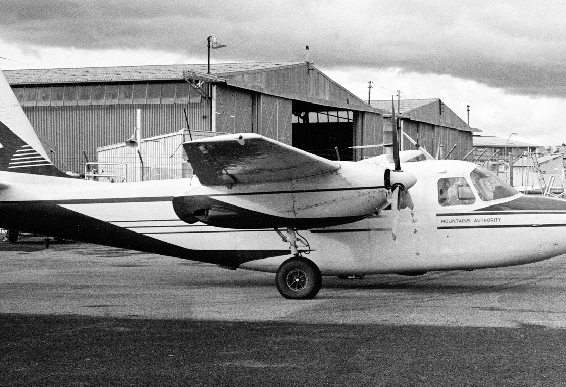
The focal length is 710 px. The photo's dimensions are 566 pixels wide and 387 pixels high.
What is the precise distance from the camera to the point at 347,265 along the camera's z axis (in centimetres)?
1368

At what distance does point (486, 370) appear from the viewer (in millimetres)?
7251

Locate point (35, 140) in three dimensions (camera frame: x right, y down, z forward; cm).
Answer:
(-530, -114, 1496)

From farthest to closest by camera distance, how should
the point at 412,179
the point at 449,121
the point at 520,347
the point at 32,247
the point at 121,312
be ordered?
the point at 449,121 > the point at 32,247 > the point at 412,179 > the point at 121,312 > the point at 520,347

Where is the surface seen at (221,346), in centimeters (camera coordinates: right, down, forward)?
(-74, 183, 843)

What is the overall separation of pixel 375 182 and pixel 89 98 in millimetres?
32750

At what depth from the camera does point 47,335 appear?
354 inches

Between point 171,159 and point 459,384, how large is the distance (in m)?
25.6

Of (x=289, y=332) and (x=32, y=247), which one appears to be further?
(x=32, y=247)

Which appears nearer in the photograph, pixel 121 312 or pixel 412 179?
pixel 121 312

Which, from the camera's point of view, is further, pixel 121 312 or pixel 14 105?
pixel 14 105

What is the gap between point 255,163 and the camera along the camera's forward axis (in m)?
12.1

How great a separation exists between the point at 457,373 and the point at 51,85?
39.8 metres

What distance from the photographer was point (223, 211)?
13032mm

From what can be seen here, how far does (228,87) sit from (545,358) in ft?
111

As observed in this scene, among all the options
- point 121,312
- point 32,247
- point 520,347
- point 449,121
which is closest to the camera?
point 520,347

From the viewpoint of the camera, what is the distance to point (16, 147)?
48.0ft

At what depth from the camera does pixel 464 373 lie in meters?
7.12

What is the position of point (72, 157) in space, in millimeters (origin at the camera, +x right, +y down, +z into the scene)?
(-12680, -2186, 42186)

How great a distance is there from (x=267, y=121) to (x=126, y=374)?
3756cm

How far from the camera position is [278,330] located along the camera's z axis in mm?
9562

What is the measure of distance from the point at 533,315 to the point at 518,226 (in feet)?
9.79

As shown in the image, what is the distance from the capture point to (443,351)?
8.18 meters
